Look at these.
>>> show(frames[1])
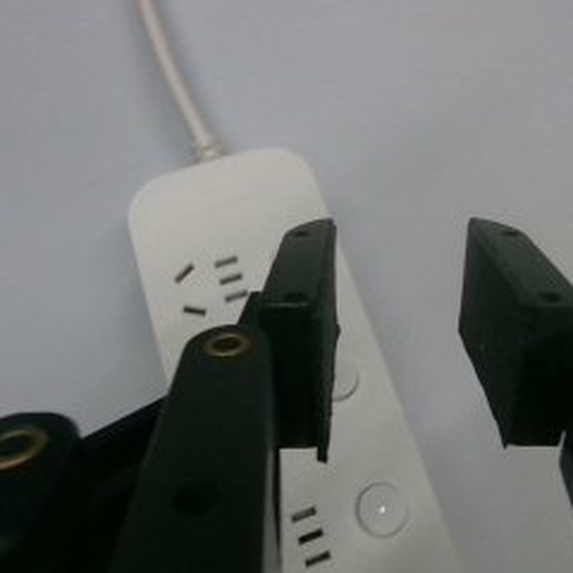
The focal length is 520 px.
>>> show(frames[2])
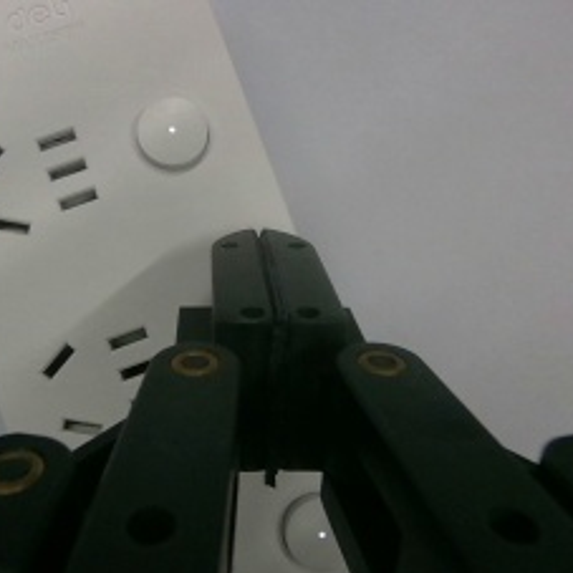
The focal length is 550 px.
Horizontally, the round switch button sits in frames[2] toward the left.
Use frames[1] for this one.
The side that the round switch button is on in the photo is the right.
